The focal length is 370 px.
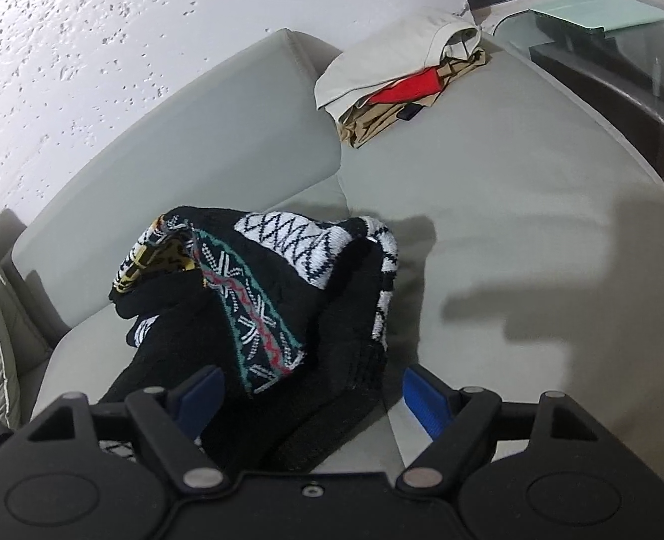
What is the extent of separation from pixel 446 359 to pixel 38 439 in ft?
0.865

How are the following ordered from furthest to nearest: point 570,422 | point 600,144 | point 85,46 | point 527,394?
point 85,46 > point 600,144 > point 527,394 > point 570,422

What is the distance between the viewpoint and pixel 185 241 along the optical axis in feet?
1.529

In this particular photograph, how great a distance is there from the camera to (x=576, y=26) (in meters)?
0.437

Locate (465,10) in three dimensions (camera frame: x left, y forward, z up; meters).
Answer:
(-0.271, 0.569, 0.514)

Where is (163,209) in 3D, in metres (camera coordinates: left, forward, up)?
(0.316, 0.642, 0.116)

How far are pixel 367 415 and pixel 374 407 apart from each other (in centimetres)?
1.8

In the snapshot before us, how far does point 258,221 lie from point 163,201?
379 millimetres

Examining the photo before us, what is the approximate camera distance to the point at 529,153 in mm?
301

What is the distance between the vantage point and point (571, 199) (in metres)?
0.255

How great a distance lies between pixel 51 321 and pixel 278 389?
81.6cm

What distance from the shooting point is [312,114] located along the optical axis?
1.862 feet

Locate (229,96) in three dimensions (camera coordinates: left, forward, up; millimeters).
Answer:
(168, 553, 289)

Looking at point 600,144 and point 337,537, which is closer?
point 337,537

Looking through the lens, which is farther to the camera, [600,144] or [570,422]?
[600,144]

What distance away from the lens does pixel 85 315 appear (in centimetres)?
75.5

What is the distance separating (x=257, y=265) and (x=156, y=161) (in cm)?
40.9

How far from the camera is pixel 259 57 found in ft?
1.727

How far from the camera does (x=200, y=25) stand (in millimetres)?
548

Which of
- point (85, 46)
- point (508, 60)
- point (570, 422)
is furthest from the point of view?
point (85, 46)

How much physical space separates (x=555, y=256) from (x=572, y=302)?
0.136ft

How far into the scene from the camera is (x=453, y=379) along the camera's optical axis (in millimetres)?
257
